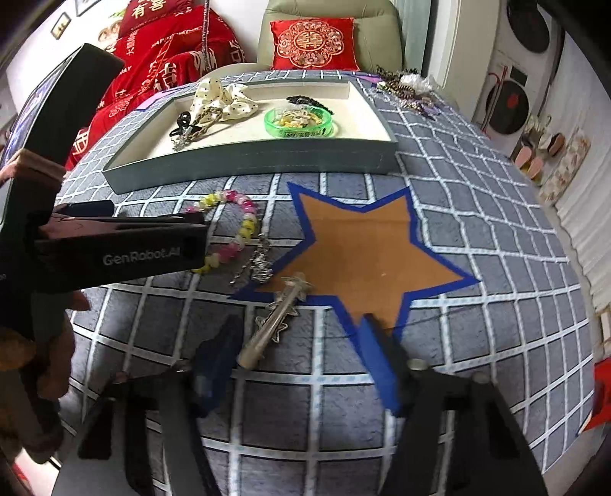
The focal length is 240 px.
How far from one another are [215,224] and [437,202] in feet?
0.610

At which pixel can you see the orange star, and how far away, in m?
(366,252), 0.151 m

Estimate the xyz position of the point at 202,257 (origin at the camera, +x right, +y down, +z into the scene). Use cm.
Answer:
(-4.4, -0.2, 10.2)

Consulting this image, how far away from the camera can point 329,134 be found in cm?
23.1

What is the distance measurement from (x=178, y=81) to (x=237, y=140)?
91.5 cm

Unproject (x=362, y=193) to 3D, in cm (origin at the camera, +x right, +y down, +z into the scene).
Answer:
(5.1, -5.5, 18.1)

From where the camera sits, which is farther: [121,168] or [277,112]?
[277,112]

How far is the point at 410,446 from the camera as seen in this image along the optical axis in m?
0.041

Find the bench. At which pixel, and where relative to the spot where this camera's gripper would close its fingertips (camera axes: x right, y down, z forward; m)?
(495, 243), offset (0.172, -0.051, 0.024)

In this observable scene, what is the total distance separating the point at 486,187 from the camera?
0.198m

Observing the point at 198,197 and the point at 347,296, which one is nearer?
the point at 347,296

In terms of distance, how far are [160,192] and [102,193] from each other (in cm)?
10.7

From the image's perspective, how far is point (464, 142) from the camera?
0.254 meters

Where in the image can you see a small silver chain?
[259, 260]

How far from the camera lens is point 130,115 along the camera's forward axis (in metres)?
0.360

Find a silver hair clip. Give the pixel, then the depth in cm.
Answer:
[277, 317], 12.4 cm

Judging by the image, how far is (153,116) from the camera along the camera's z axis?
0.791 ft

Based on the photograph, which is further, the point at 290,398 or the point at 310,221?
the point at 310,221

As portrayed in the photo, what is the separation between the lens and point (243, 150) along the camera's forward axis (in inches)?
6.80

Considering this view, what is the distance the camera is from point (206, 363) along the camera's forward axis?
0.076m

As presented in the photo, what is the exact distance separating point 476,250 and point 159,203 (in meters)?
0.272
